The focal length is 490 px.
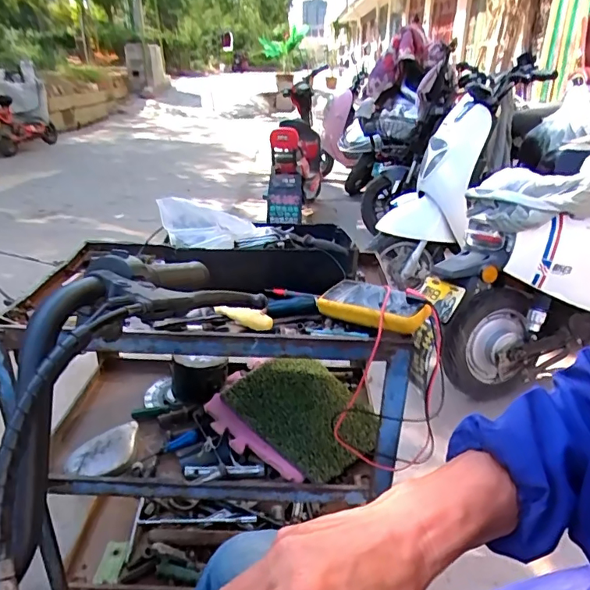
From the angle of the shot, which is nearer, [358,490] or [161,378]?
[358,490]

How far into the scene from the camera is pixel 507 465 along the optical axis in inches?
13.57

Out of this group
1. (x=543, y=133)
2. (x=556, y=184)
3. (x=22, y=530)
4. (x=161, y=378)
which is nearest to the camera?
(x=22, y=530)

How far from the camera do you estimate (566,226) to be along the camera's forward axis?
4.671ft

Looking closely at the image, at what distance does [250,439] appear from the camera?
916 mm

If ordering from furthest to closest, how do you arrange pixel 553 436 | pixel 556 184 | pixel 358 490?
1. pixel 556 184
2. pixel 358 490
3. pixel 553 436

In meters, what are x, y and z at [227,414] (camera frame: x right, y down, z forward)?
(-0.133, 0.236, 0.961)

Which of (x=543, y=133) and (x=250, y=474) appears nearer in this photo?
(x=250, y=474)

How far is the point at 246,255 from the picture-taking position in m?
0.81

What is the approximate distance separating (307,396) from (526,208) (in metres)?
0.86

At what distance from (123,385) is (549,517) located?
0.97m

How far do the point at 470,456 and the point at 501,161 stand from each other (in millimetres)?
2194

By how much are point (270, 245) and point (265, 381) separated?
1.088ft

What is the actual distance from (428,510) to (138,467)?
2.264ft

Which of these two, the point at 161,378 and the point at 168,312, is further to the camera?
the point at 161,378

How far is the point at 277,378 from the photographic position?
3.379ft

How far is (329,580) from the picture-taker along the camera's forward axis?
0.28 metres

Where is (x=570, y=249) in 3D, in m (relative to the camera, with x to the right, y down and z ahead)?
(0.812, -0.135, 1.442)

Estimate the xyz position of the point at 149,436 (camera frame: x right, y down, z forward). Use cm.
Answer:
(-29.2, 28.4, 98.0)

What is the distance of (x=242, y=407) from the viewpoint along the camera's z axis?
3.178 ft

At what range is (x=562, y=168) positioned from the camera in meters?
1.97

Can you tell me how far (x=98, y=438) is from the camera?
2.972ft

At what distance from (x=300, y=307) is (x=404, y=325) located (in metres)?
0.18
